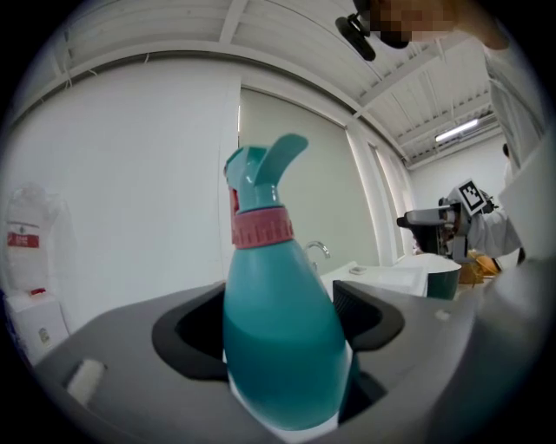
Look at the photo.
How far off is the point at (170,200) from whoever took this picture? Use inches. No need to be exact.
17 in
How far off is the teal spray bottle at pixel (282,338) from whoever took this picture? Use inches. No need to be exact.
2 in
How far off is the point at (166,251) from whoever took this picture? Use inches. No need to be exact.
16 in
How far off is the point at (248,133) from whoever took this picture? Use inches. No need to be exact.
34 in
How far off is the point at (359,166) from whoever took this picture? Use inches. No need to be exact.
58 in
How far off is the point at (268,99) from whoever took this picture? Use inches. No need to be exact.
40 in
